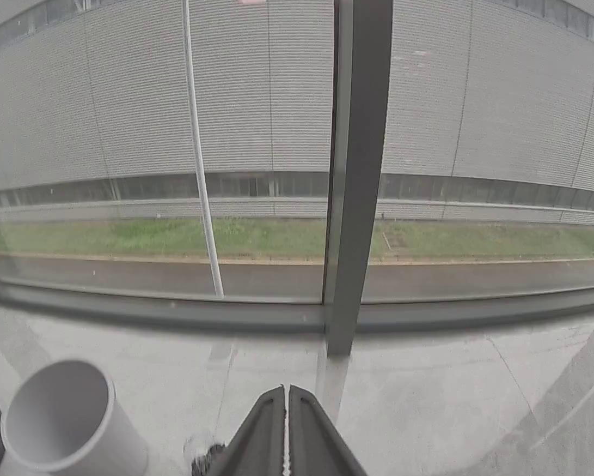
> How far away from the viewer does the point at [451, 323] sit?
roughly 76.1 cm
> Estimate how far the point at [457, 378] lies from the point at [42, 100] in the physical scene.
roughly 134.1 cm
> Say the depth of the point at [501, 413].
roughly 54.5 cm
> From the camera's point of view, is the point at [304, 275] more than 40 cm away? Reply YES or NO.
YES
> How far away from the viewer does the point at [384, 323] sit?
roughly 77.0 cm
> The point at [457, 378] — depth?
roughly 64.1 cm
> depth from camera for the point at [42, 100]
roughly 53.1 cm
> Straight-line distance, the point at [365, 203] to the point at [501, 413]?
roughly 63.9 cm
